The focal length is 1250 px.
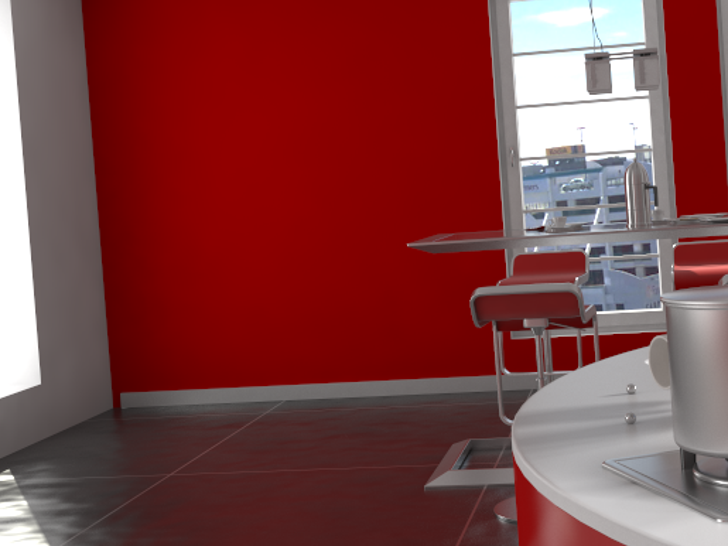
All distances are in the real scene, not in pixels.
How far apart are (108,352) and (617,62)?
356 cm

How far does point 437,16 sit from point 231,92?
1.33 metres

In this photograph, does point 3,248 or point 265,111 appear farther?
point 265,111

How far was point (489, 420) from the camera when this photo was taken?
6478 millimetres

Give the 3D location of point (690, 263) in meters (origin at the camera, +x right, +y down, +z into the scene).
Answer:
(1.63, -0.04, 6.16)

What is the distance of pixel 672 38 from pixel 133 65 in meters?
3.24

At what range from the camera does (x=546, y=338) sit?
6.16 metres

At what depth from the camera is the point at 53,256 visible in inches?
285

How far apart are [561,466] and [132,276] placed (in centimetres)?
656

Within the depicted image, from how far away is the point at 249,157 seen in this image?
7609 millimetres

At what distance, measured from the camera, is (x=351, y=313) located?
7.55m

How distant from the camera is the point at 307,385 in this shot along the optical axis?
300 inches

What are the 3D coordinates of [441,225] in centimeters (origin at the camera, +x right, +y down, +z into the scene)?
(46, -28, 739)

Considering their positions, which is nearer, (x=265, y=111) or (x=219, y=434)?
(x=219, y=434)

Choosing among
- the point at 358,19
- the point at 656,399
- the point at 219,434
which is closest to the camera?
the point at 656,399

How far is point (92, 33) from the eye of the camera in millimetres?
7760

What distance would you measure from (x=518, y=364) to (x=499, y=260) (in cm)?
62

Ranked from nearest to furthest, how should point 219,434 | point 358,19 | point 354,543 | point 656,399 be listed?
1. point 656,399
2. point 354,543
3. point 219,434
4. point 358,19

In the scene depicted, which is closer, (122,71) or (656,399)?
(656,399)

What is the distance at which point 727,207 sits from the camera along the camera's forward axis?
7027 mm

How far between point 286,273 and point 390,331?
73cm

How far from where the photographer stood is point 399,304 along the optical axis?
24.5 feet

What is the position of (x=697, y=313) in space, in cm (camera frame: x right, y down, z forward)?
(35, 4, 129)
